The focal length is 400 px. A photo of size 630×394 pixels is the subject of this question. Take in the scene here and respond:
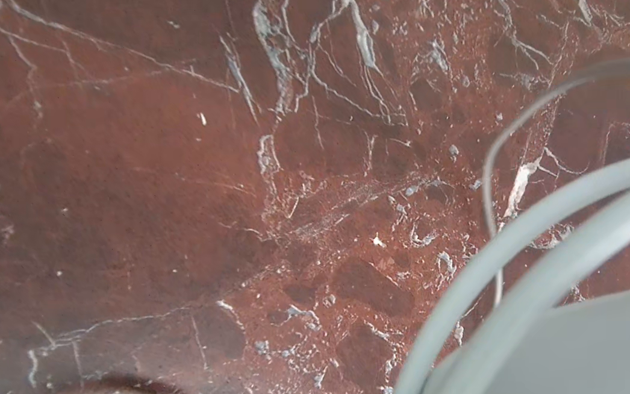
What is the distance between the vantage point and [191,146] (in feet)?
0.63

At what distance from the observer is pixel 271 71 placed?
200 millimetres

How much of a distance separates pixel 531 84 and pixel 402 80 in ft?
0.30

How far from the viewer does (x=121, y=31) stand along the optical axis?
0.605 feet

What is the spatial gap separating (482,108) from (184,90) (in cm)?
15.8

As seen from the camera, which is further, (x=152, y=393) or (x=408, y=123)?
(x=408, y=123)

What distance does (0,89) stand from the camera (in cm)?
17.6

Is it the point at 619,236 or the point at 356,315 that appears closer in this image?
the point at 619,236

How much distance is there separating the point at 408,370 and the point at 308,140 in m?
0.14

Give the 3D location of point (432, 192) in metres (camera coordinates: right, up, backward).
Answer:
(0.069, 0.002, -0.227)

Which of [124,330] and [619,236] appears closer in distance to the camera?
[619,236]

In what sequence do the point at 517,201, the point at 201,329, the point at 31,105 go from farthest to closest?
the point at 517,201 → the point at 201,329 → the point at 31,105

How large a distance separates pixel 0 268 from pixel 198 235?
0.07m

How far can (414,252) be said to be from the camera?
0.23 meters

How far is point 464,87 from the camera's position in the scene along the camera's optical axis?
0.23 metres

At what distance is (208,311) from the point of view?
19.9cm

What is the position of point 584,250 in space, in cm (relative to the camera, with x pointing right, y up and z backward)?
(4.0, -0.7, -5.4)

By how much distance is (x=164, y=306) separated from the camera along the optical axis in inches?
7.66

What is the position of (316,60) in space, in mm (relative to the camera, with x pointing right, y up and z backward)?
(3, 60, -205)

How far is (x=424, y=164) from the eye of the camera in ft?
0.74

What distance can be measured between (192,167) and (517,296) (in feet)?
0.53

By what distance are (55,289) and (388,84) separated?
0.17 metres

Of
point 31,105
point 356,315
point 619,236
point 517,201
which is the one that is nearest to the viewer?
point 619,236
